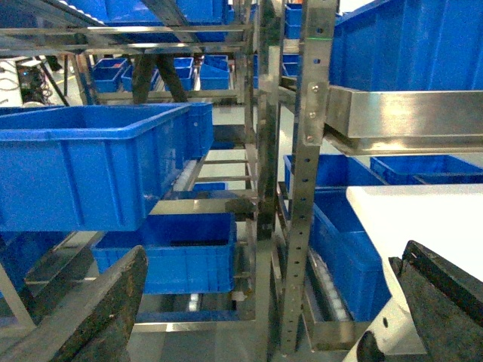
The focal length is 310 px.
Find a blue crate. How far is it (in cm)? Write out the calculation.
Pixel: (183, 271)
Edges: (94, 256), (232, 252)
Apparent size = √((232 - 94)² + (256 - 252)²) = 138 px
True size ≈ 41.2 cm
Distance = focal length · true size / apparent size = 310 · 41.2 / 138 = 92.6 cm
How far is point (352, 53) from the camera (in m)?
0.681
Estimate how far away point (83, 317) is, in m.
0.068
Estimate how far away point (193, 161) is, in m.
0.954
